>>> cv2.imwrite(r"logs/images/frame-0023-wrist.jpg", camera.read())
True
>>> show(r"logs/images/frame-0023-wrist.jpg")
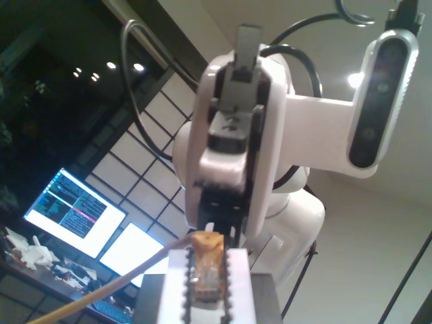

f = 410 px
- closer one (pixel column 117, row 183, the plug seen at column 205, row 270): plug seen at column 205, row 270
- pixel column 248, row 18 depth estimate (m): 3.36
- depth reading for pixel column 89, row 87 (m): 4.16
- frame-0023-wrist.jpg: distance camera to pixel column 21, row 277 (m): 2.78
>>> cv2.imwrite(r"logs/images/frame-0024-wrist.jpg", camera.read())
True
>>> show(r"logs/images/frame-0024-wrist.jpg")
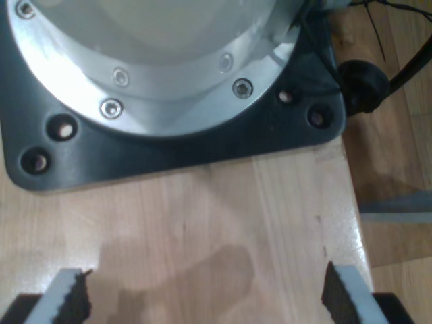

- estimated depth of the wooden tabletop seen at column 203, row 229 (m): 0.18
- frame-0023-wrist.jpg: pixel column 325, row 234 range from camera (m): 4.45
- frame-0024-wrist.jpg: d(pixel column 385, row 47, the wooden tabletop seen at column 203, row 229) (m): 1.00
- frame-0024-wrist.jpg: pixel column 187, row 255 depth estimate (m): 0.18
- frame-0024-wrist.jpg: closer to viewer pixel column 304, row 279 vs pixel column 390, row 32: pixel column 304, row 279
